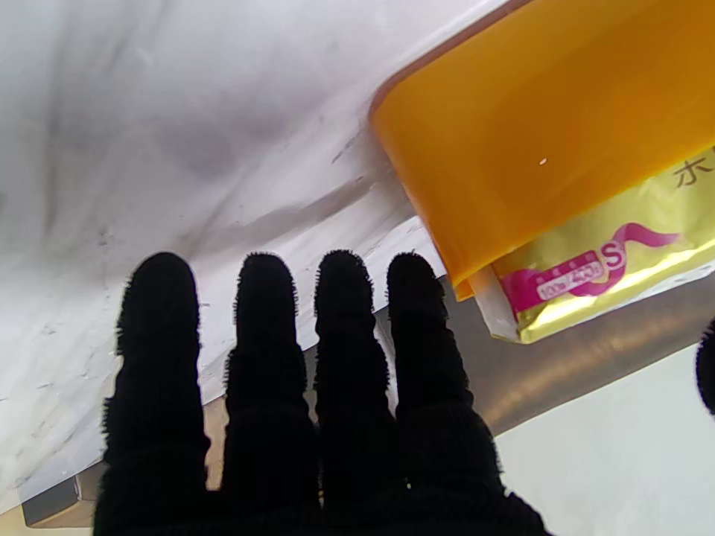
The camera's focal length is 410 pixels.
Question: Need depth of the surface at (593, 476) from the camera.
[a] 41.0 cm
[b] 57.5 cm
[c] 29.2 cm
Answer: [a] 41.0 cm

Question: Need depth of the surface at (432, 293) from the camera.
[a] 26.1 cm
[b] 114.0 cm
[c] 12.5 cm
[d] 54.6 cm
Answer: [c] 12.5 cm

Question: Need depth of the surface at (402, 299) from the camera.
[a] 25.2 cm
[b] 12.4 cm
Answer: [b] 12.4 cm

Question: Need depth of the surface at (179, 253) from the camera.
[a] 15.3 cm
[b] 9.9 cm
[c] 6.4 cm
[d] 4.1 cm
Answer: [a] 15.3 cm

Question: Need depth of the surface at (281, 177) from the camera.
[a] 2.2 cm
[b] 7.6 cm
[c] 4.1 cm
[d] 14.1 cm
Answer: [d] 14.1 cm

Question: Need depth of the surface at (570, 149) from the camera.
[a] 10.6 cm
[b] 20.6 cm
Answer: [a] 10.6 cm

